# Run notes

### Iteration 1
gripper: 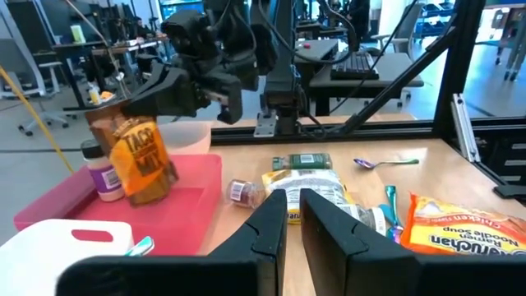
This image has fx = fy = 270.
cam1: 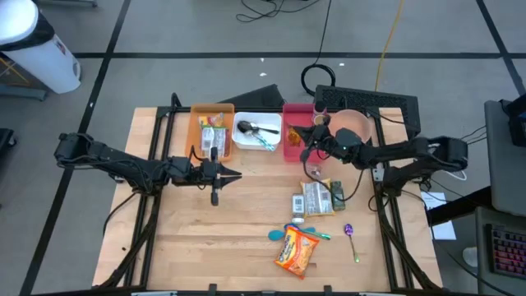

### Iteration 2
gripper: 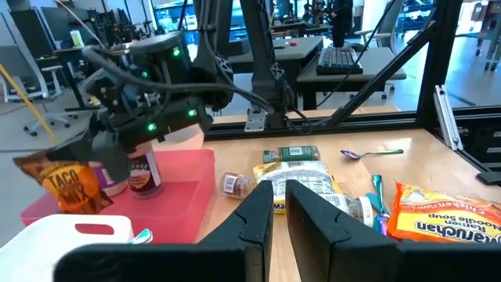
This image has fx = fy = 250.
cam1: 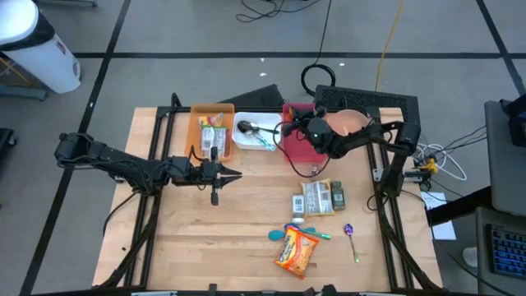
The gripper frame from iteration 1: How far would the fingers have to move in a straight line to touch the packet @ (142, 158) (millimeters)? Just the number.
254
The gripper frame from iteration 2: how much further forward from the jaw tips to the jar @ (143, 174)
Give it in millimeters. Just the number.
306
